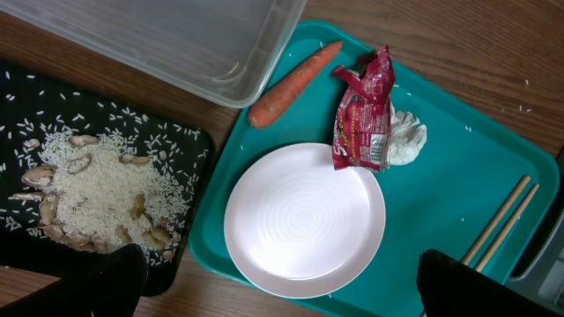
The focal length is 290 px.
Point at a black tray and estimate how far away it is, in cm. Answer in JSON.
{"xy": [32, 254], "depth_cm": 30.1}
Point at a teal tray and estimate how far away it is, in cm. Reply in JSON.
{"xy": [447, 190], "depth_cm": 36.9}
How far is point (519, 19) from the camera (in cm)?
34.9
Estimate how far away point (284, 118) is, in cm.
32.5
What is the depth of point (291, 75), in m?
0.30
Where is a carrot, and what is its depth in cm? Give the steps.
Pixel: (275, 101)
Edge pixels: (251, 124), (340, 41)
Size in pixels = sqrt((340 - 251)^2 + (124 - 41)^2) = 122 px
True size ≈ 12.9 cm
Distance from the camera = focal length * true size / size in pixels = 290 * 12.9 / 122 = 30.7 cm
